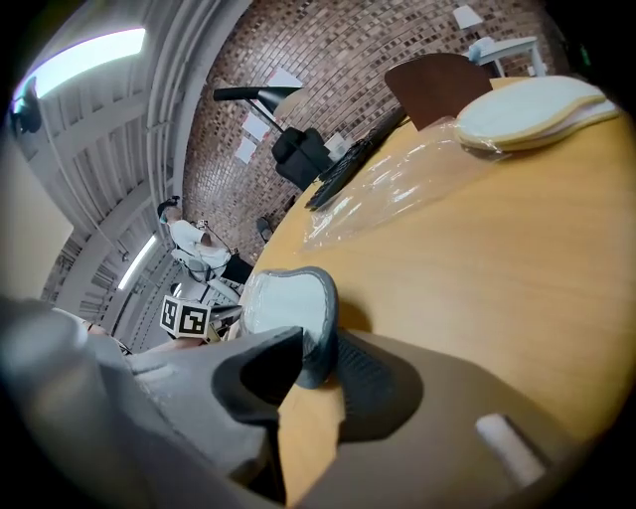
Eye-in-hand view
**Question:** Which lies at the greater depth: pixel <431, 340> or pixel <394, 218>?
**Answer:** Pixel <394, 218>.

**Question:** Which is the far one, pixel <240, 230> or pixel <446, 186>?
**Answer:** Pixel <240, 230>.

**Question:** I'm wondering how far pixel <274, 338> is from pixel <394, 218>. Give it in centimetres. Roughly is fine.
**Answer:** 15 cm.

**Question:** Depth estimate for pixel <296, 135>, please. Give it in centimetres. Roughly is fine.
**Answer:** 106 cm.

